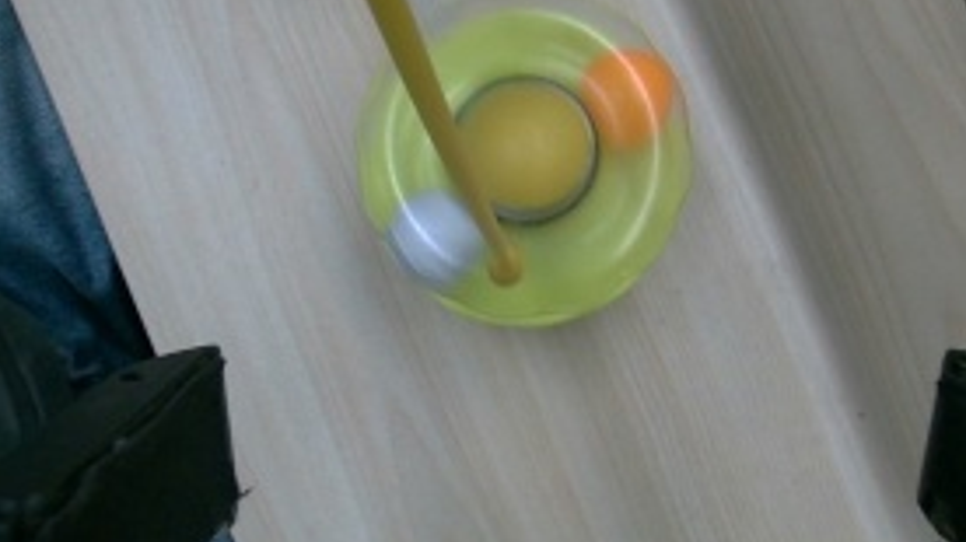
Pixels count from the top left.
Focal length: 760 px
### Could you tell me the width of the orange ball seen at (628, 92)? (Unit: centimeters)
2.1 centimeters.

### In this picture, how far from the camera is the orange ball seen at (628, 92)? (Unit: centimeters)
17.9 centimeters.

